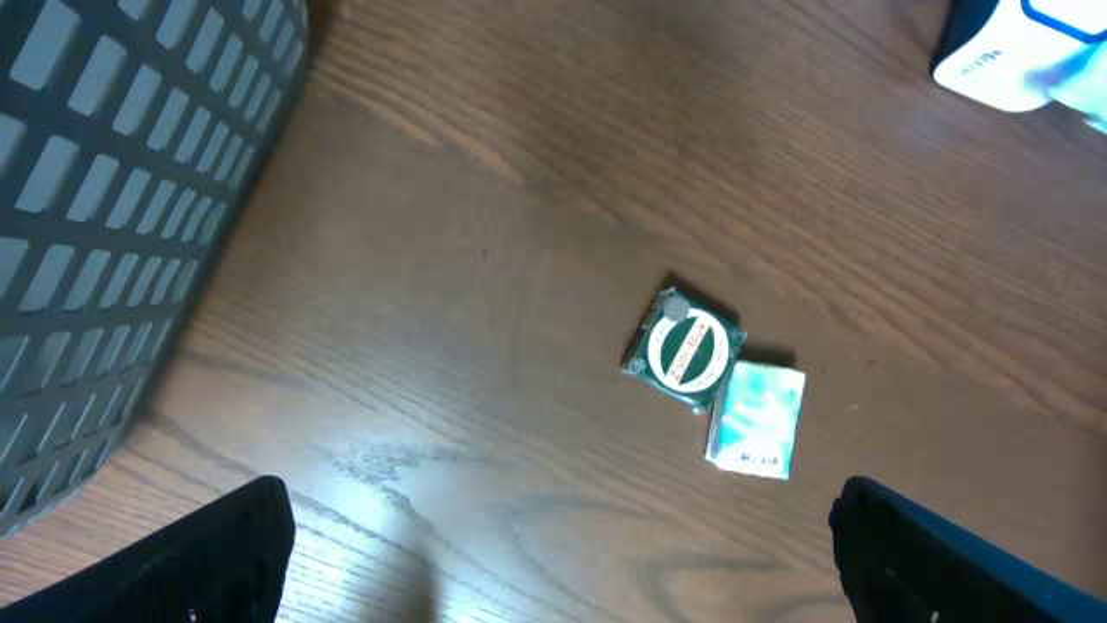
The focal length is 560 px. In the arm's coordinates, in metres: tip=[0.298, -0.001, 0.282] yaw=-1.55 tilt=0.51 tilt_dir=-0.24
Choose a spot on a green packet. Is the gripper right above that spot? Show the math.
Green packet: pixel (751, 438)
Spot straight below the gripper: (495, 376)
Offset right in the picture ≈ 0.170 m
Offset up in the picture ≈ -0.040 m
Picture right, in the arm's axes = (cos(yaw), sin(yaw)) = (cos(-1.55), sin(-1.55)) = (0.021, -1.000)
Picture up, in the arm's axes = (-sin(yaw), cos(yaw)) = (1.000, 0.021)
Move = offset right × picture right + offset up × picture up = 0.170 × (0.021, -1.000) + (-0.040) × (1.000, 0.021) = (-0.036, -0.171) m
Goal = tip + move = (0.298, -0.001) + (-0.036, -0.171) = (0.262, -0.172) m
Distance to move = √((-0.036)² + (-0.171)²) = 0.175 m
Lined up (within 0.02 m)? 0.175 ≥ 0.02, so no
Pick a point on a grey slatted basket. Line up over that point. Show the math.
Grey slatted basket: pixel (151, 85)
Spot straight below the gripper: (495, 376)
Offset right in the picture ≈ -0.137 m
Offset up in the picture ≈ 0.122 m
Picture right, in the arm's axes = (cos(yaw), sin(yaw)) = (cos(-1.55), sin(-1.55)) = (0.021, -1.000)
Picture up, in the arm's axes = (-sin(yaw), cos(yaw)) = (1.000, 0.021)
Move = offset right × picture right + offset up × picture up = -0.137 × (0.021, -1.000) + 0.122 × (1.000, 0.021) = (0.119, 0.140) m
Goal = tip + move = (0.298, -0.001) + (0.119, 0.140) = (0.417, 0.139) m
Distance to move = √(0.119² + 0.140²) = 0.184 m
Lined up already (within 0.02 m)? 0.184 ≥ 0.02, so no
